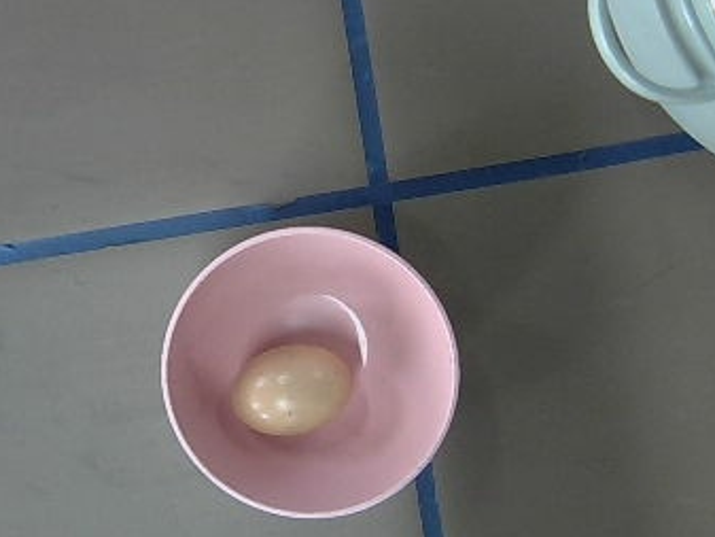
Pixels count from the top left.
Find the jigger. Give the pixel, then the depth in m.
The camera can't see the jigger from here.
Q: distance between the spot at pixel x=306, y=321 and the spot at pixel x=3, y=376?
0.161 m.
